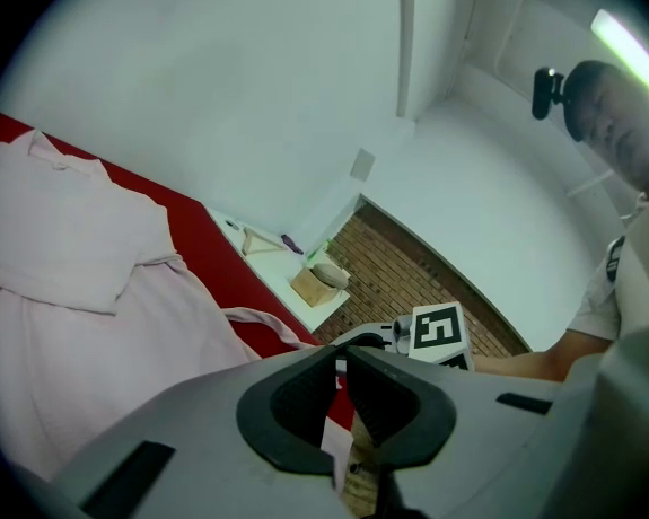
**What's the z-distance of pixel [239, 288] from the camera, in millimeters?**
357

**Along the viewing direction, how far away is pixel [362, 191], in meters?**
1.276

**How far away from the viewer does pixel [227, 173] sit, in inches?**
23.5

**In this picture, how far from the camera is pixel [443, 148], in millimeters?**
1129

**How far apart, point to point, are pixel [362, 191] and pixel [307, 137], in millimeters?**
655

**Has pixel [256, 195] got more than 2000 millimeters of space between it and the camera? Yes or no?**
No.

